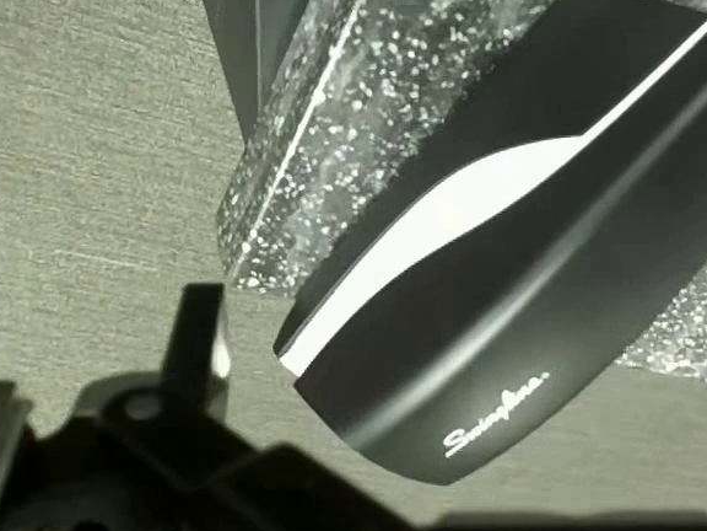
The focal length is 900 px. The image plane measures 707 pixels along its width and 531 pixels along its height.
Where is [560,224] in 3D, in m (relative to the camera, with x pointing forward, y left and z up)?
(0.226, -0.051, 0.010)

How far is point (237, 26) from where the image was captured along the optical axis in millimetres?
326

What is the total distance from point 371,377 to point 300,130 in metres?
0.074

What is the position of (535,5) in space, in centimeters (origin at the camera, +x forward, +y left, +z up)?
(25.1, -5.1, 7.3)

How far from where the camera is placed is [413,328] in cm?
24.3

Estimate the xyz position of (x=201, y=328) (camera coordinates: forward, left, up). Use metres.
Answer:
(0.134, 0.023, -0.009)

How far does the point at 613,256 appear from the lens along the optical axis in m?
0.232

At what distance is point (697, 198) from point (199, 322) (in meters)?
0.149

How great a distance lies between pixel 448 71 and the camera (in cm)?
25.8

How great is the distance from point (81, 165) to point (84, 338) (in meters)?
0.307

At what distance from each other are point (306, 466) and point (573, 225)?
14.5 centimetres

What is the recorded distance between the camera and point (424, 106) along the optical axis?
263 mm

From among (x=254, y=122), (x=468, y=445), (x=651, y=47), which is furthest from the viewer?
(x=254, y=122)

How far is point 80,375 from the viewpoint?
1418 millimetres

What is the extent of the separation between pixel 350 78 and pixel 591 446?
5.643 feet

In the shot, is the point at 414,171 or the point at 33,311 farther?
the point at 33,311

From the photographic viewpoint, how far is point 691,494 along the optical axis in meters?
2.049

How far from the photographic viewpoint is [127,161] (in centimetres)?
121.2

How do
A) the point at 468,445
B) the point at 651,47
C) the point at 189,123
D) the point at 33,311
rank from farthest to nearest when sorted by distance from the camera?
the point at 33,311, the point at 189,123, the point at 468,445, the point at 651,47

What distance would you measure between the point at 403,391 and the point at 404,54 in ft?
0.306

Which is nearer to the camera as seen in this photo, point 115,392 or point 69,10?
point 115,392

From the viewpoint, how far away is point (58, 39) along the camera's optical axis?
1.088 metres
